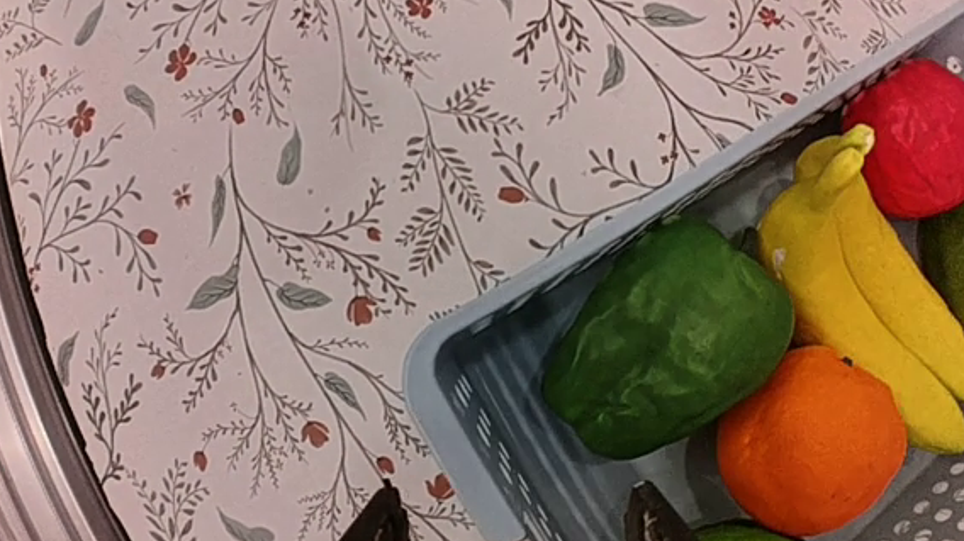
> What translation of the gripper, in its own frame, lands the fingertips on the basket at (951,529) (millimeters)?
right by 189, down by 107 and forward by 33
